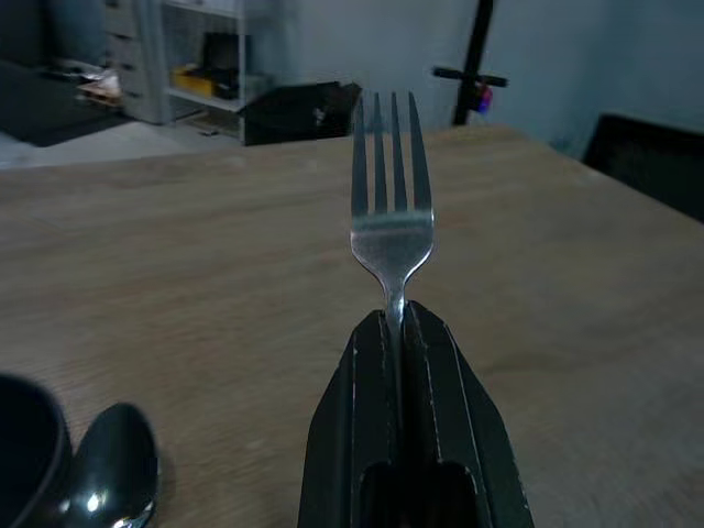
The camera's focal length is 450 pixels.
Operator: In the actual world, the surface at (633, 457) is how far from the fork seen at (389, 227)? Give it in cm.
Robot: 22.1 cm
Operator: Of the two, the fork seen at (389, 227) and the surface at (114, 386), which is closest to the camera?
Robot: the fork seen at (389, 227)
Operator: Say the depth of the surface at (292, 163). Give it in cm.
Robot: 51.7 cm
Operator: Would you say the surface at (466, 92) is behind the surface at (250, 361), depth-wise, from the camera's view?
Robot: yes
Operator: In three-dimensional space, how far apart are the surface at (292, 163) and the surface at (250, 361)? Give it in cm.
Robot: 29.6 cm
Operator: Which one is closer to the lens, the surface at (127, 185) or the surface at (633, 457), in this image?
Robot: the surface at (633, 457)
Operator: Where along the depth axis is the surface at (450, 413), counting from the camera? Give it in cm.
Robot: 7.1 cm
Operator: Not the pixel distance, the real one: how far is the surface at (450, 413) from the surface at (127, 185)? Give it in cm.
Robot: 45.7 cm
